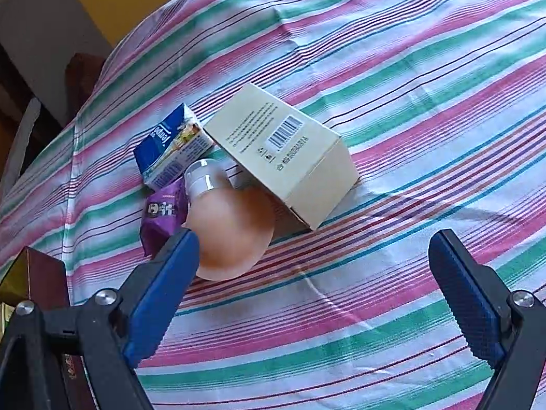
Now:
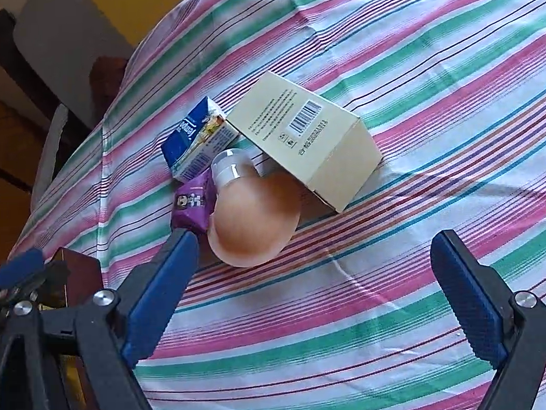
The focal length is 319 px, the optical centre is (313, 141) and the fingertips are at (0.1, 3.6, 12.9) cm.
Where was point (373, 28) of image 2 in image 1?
[356, 46]
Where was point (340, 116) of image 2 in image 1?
[321, 134]
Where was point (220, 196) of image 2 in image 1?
[192, 206]
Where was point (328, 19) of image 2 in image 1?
[311, 35]
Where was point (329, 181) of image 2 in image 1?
[306, 198]
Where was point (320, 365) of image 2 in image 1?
[291, 382]
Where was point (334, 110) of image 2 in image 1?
[315, 127]
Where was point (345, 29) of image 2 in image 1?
[328, 46]
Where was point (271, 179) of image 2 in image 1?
[245, 192]
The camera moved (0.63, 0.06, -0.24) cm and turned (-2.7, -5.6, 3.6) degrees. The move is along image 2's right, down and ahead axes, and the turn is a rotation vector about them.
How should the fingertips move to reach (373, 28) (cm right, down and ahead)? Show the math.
In image 1: (356, 46)
Lens distortion: small
Without the rotation = (356, 46) rotated by (2.7, 5.6, -3.6) degrees = (382, 24)
Parallax in x = 382 − 373 = 9 px, too small to triangulate
Estimated depth ≈ 27.8 cm
Right of the camera ≈ 5.5 cm
Down from the camera ≈ -10.4 cm
From the fingertips = (right, down, depth) − fingertips = (5.5, -10.4, 27.8) − (0.1, 3.6, 12.9) = (5.4, -14.0, 14.9) cm
Between the fingers? no
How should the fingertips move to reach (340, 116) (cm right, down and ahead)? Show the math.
In image 1: (321, 134)
Lens distortion: small
Without the rotation = (321, 134) rotated by (2.7, 5.6, -3.6) degrees = (351, 117)
Parallax in x = 351 − 340 = 11 px
Pixels from centre = 351 − 313 = 38 px
Depth = (focal length × move right − pixels from centre × move ahead) ÷ parallax = (319 × 0.63 − 38 × (-0.24)) ÷ 11 = (200.97 − (-9.12)) ÷ 11 = 210.09 ÷ 11 = 19.1 cm
Right of the camera = (x − centre x) × depth ÷ focal length = (340 − 313) × 19.1 ÷ 319 = 1.6 cm
Down from the camera = (y − centre y) × depth ÷ focal length = (116 − 141) × 19.1 ÷ 319 = -1.5 cm
From the fingertips = (right, down, depth) − fingertips = (1.6, -1.5, 19.1) − (0.1, 3.6, 12.9) = (1.5, -5.1, 6.2) cm
Between the fingers? no
